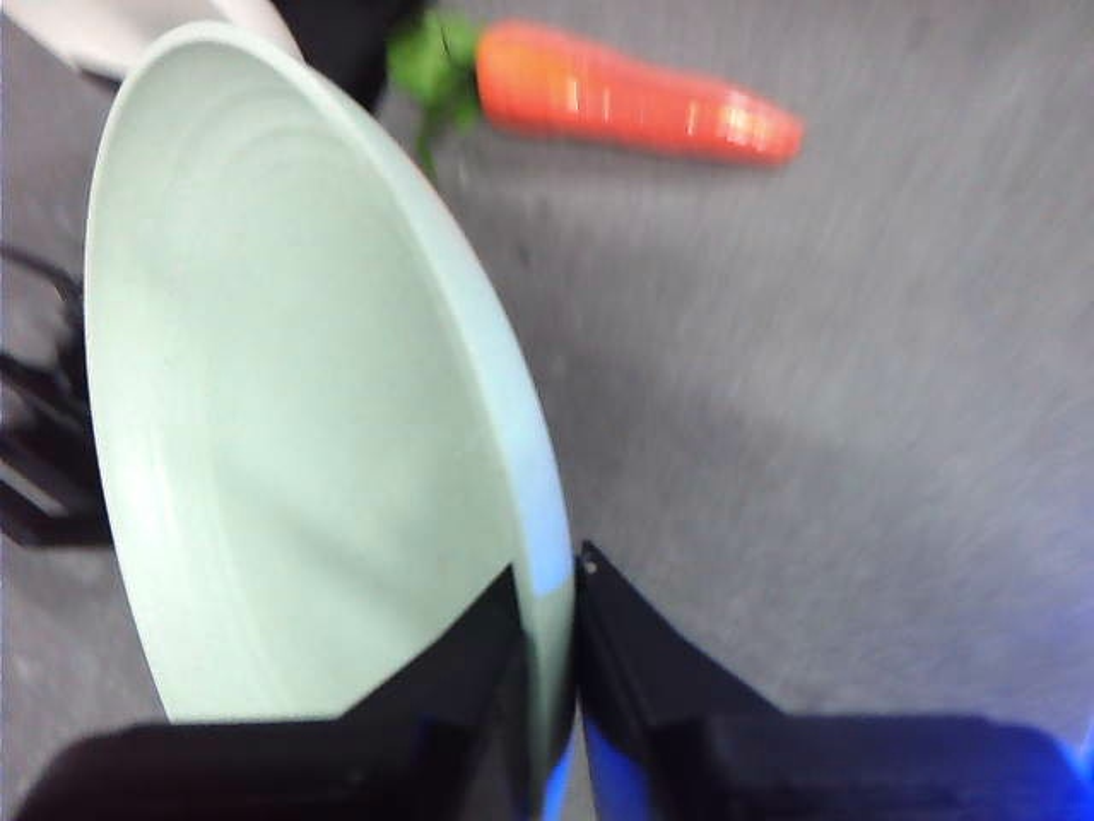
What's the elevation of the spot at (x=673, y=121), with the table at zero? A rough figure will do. Its height is 2 cm.
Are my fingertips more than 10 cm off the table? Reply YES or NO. YES
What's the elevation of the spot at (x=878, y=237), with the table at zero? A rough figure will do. Its height is 0 cm.
